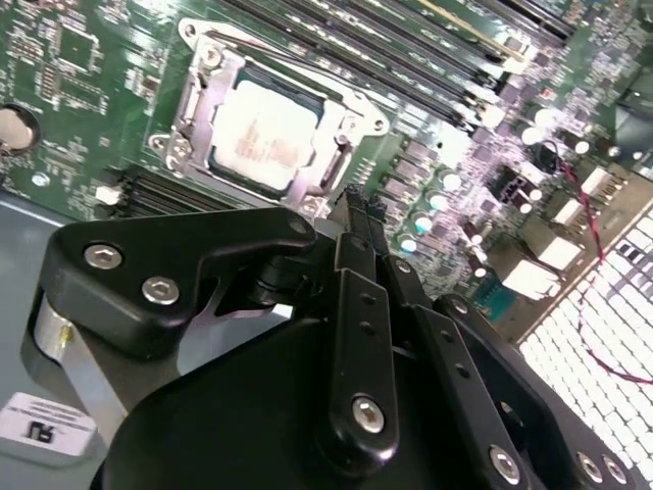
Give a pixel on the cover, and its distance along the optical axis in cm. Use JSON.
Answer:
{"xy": [194, 106], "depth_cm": 18.7}

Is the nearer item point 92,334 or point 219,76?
point 92,334

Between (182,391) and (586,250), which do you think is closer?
(182,391)

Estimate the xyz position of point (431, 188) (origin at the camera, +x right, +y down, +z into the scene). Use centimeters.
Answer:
(5.5, -2.8, 21.0)

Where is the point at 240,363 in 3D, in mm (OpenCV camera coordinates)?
(-15, 21, 70)

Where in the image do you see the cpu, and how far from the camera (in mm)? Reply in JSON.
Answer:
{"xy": [263, 132], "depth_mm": 190}

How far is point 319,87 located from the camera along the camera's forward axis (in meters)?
0.18

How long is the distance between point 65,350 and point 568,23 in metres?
0.20

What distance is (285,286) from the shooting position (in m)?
0.11

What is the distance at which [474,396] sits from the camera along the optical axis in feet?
0.25

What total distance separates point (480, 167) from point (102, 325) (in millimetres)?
186

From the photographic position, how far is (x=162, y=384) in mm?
68

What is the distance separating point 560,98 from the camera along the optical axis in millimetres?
187

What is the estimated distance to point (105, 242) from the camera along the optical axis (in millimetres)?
75

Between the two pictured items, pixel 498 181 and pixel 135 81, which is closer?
pixel 135 81

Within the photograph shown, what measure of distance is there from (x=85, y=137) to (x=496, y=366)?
0.21 m

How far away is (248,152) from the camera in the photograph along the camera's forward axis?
19.5 centimetres

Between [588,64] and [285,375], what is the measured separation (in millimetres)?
195

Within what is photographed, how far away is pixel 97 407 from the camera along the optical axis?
2.62 inches
